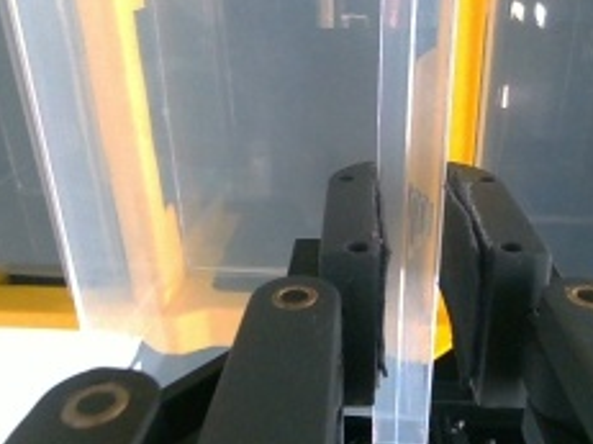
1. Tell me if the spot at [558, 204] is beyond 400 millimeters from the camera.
nope
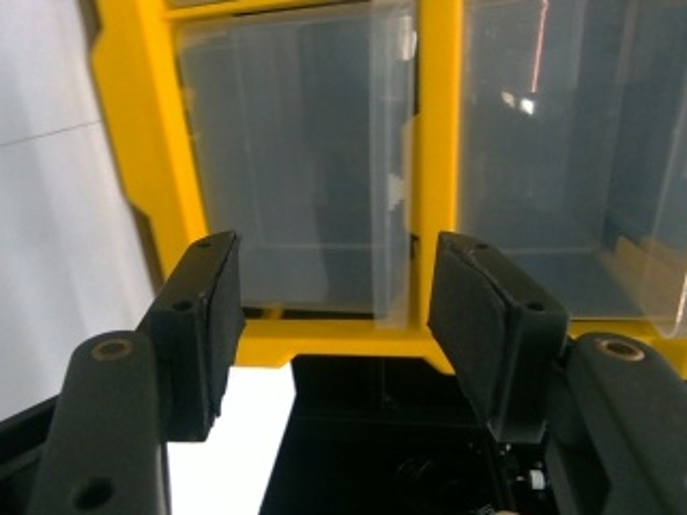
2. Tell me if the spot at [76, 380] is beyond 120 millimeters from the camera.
nope
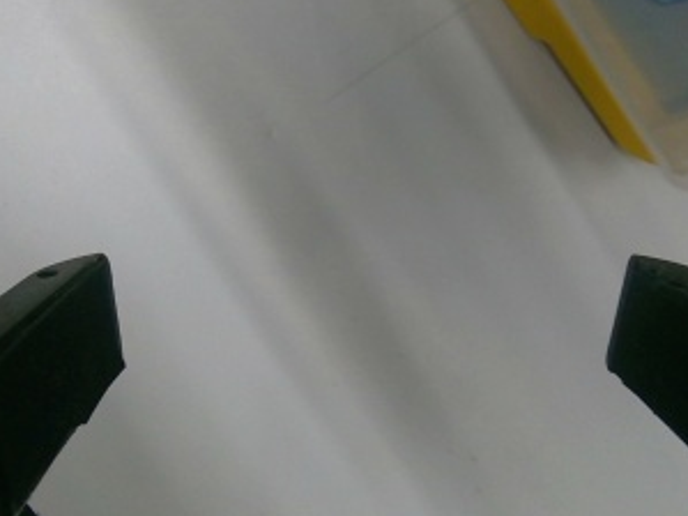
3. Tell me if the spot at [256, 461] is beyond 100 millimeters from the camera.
yep
